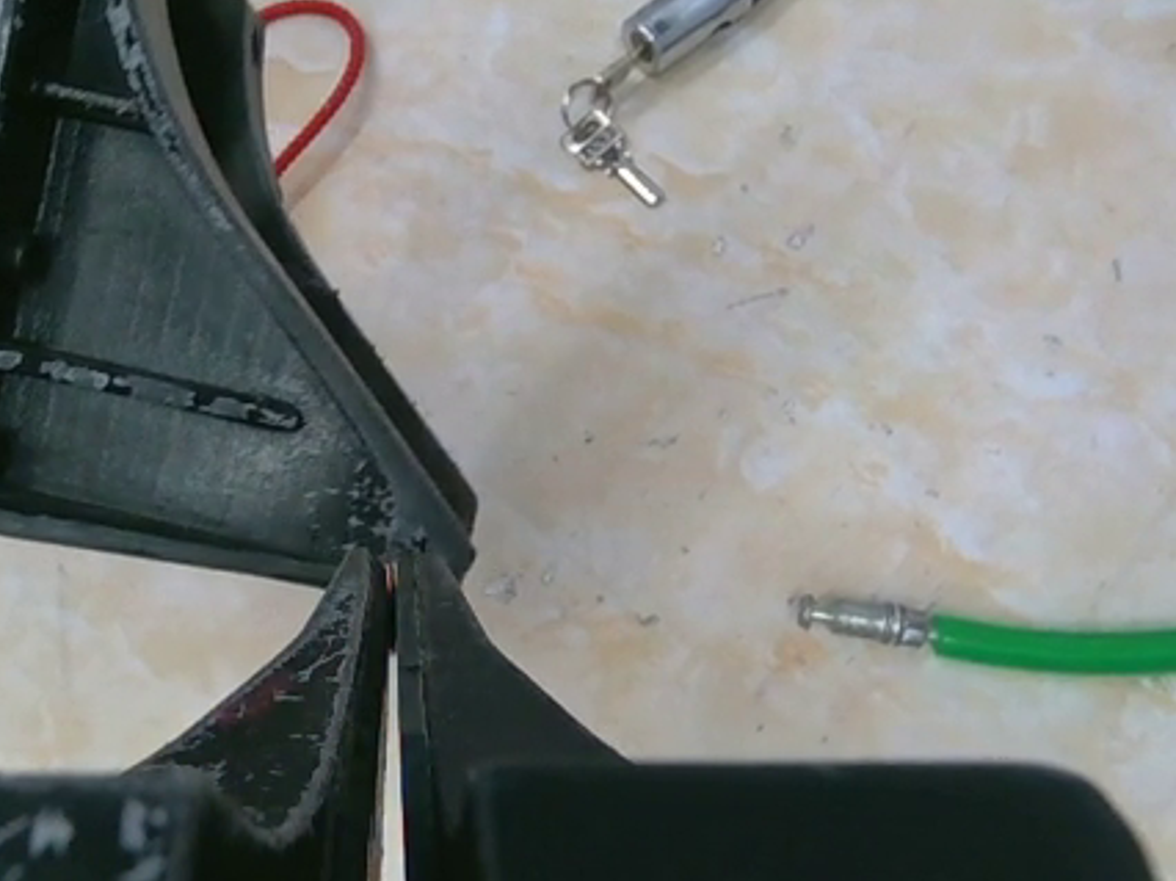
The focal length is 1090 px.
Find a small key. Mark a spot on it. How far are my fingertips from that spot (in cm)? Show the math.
Where the fingertips would meet: at (403, 573), depth ≈ 14.9 cm
Small key: at (592, 139), depth ≈ 36.5 cm
Ahead = object depth − fingertip depth = 36.5 − 14.9 = 21.6 cm
Right of the fingertips ≈ 5.8 cm
Down from the fingertips ≈ -11.7 cm
Total distance = √(ahead² + right² + down²) = √(21.6² + 5.8² + (-11.7)²) = 25.2 cm
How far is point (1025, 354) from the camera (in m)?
0.32
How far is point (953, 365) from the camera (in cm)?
31.8
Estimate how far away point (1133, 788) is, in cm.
27.2
